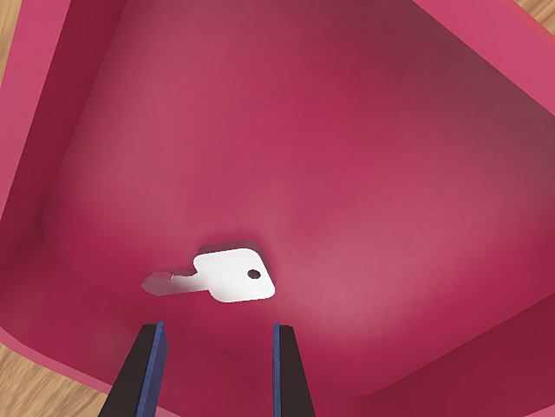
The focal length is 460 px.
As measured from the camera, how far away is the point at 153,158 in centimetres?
11.5

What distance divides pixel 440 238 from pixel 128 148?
8.1cm

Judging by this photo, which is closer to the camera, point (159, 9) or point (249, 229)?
point (159, 9)

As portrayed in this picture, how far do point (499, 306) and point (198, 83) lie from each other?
10.0cm

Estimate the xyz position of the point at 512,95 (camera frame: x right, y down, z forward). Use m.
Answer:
(0.047, -0.023, 0.092)

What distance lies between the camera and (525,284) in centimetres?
12.3

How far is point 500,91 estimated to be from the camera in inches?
3.62

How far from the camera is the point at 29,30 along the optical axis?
69 millimetres

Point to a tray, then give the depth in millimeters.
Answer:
(299,165), 110 millimeters

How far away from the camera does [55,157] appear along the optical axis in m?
0.110

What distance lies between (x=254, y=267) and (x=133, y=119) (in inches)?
1.98

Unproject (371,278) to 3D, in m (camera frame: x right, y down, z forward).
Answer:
(0.026, 0.020, 0.129)

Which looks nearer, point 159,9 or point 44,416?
point 159,9

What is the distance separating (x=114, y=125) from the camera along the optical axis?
0.362 feet

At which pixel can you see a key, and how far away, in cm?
(220, 274), 13.2 cm

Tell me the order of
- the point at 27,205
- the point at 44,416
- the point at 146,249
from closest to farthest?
the point at 27,205, the point at 146,249, the point at 44,416

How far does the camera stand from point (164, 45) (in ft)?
0.315

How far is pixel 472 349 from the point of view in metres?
0.137

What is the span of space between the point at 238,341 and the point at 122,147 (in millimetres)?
79
